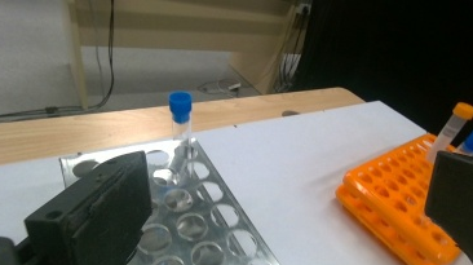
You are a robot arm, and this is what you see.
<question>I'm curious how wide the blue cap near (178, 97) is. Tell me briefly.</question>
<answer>Around 1.5 centimetres across.</answer>
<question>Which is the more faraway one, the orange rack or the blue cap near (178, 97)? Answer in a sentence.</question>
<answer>The orange rack is the more distant one.</answer>
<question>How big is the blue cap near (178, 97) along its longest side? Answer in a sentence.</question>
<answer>It comes to about 2.3 centimetres.</answer>
